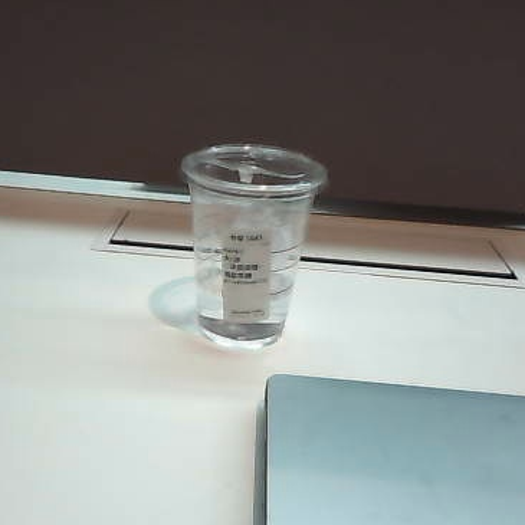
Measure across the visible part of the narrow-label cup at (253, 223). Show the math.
Physical span ≈ 13.8 cm
Endpoints: (253, 145), (253, 344)
Span in pixels = 344 - 145 = 199 px
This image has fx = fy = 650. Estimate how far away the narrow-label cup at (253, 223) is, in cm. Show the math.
Depth = focal length · physical span / span in pixels = 650 · 13.8 / 199 = 45.1 cm
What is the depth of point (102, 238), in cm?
63.1
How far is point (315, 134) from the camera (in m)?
0.663
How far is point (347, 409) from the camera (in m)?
0.371
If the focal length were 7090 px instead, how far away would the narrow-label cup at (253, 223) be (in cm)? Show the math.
Depth = focal length · physical span / span in pixels = 7090 · 13.8 / 199 = 491.7 cm
